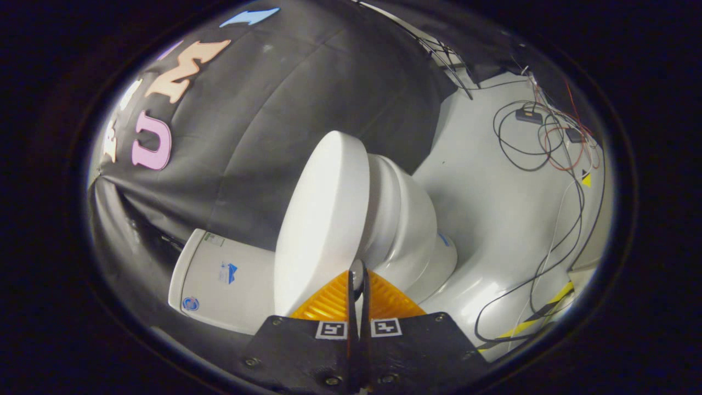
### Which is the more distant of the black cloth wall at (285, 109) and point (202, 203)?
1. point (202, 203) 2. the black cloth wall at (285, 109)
1

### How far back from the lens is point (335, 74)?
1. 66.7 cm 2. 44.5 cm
2

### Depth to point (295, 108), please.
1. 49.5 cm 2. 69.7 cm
1

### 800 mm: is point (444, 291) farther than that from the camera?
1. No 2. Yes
1

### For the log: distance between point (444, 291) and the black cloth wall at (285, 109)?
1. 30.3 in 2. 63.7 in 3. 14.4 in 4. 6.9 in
1

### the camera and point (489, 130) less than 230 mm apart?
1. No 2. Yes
1

